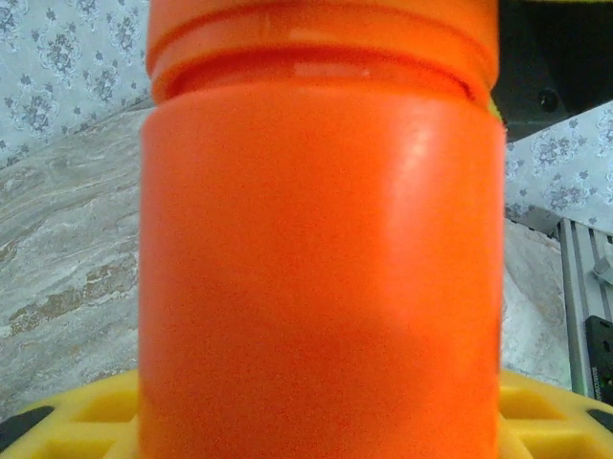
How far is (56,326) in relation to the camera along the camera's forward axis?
0.339 m

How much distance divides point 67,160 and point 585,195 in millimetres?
771

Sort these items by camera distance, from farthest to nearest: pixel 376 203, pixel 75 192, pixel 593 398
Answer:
1. pixel 75 192
2. pixel 593 398
3. pixel 376 203

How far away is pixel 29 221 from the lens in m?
0.415

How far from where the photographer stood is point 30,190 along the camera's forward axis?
1.465 feet

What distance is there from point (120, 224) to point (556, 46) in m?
0.451

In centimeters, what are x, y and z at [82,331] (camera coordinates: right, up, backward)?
(-20.8, -9.3, -34.0)

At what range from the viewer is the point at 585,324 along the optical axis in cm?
46.3

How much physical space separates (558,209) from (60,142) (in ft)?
2.551

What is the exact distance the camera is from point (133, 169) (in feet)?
1.672

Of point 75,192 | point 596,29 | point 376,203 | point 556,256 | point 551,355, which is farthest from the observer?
point 556,256

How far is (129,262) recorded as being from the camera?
40.2 centimetres

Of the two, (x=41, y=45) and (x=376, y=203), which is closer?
(x=376, y=203)

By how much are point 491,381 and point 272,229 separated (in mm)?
39

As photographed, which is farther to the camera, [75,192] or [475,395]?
[75,192]

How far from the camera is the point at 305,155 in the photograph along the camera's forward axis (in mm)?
43

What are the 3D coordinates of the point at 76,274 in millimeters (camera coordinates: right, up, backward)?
(-239, -46, -379)

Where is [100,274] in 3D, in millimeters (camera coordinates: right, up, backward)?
(-217, -46, -384)

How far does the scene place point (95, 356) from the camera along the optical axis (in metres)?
0.327

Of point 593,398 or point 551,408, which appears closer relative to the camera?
point 551,408

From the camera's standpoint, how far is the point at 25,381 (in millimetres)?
302

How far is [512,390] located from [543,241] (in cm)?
59.7

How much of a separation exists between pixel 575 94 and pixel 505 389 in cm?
7.3
